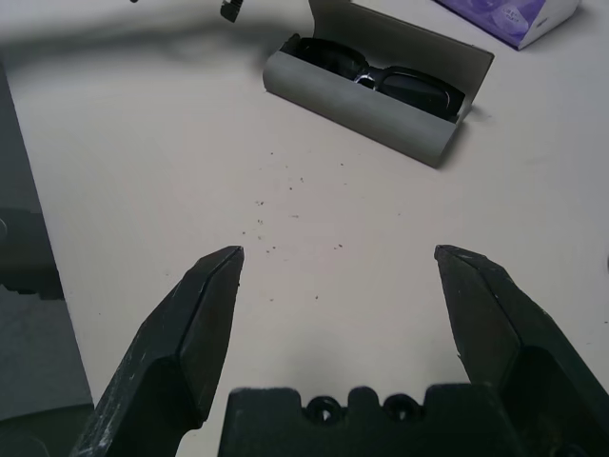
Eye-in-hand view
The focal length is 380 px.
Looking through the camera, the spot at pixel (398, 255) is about 0.230 meters away.
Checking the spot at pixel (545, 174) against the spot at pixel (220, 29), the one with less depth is the spot at pixel (545, 174).
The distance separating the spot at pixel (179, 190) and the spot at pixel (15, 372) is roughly 0.790 meters.
